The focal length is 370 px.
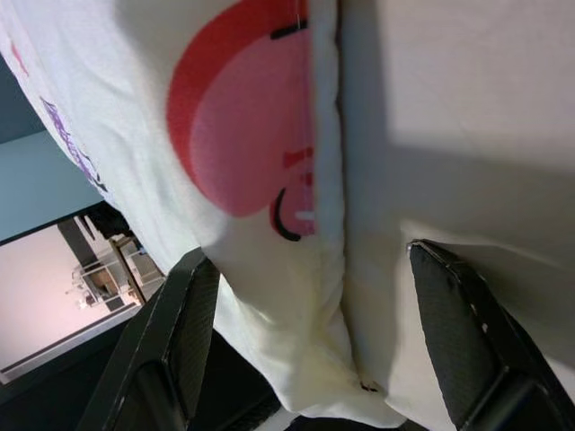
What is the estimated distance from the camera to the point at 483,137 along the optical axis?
7.4cm

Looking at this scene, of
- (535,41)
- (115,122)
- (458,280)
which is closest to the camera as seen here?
(535,41)

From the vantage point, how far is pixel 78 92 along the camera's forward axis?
127 mm

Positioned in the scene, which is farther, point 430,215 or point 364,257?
point 364,257

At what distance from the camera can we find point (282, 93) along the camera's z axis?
0.259 feet

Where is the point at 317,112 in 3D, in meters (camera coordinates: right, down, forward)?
(0.006, -0.024, 0.089)

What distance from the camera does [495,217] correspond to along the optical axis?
0.084 metres

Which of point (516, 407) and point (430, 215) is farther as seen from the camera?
point (430, 215)

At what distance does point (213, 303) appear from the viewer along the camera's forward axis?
96 mm

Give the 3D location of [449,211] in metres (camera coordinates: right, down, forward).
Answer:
(0.039, 0.000, 0.092)

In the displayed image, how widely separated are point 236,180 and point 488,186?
2.15 inches

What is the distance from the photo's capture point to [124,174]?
0.471 feet

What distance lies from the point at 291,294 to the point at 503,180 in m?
0.065

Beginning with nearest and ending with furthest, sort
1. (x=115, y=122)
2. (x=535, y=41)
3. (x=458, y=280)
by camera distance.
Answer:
1. (x=535, y=41)
2. (x=458, y=280)
3. (x=115, y=122)

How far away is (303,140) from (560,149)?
0.168 ft

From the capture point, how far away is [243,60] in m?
0.069

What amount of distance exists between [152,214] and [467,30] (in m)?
0.123

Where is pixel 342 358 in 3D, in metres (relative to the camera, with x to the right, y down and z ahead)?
(0.020, 0.062, 0.156)

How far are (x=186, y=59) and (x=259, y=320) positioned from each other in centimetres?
7.9

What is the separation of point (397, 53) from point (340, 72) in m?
0.019

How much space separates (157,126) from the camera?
71 mm

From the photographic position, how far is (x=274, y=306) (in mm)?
111
